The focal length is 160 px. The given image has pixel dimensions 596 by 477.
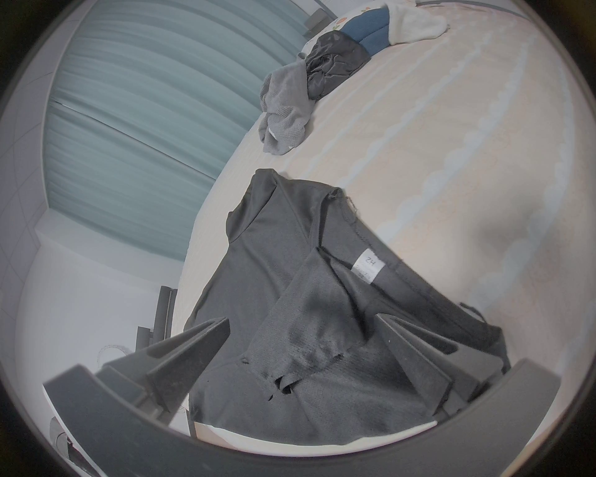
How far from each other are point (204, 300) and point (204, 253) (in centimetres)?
25.5

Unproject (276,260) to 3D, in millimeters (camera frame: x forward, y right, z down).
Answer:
(200, -27, 27)

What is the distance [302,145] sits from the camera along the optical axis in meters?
0.271

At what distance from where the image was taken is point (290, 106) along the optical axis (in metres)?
0.251

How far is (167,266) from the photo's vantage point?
2053 millimetres

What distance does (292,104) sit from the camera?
0.255 meters

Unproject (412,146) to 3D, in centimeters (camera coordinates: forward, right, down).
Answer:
(11.8, 10.7, -8.6)

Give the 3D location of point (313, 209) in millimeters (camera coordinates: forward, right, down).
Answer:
(178, 18, -33)

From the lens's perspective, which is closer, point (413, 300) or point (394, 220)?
point (413, 300)

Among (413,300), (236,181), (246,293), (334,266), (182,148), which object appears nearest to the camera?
(413,300)

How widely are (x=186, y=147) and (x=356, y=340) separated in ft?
5.874

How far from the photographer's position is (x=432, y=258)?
8.7 cm

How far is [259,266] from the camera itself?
0.736 feet

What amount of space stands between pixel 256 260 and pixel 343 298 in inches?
6.00

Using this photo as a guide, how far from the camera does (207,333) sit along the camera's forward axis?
68 millimetres

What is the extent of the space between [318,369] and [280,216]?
7.37 inches

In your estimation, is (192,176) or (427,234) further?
(192,176)

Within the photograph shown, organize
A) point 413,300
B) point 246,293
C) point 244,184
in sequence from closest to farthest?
point 413,300
point 246,293
point 244,184

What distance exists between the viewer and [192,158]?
4.206 feet

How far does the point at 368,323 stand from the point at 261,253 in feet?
0.555

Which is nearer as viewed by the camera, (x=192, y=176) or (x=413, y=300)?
(x=413, y=300)

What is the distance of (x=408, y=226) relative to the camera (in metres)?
0.105

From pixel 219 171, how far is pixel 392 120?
167.7 cm
